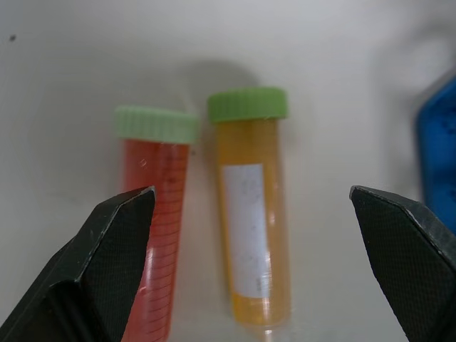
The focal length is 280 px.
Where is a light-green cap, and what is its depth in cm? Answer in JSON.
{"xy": [157, 125], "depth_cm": 11.4}
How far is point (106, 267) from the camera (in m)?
0.06
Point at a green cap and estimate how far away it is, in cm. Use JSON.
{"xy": [248, 105], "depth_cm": 11.5}
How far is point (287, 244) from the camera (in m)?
0.14
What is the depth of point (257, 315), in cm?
12.7
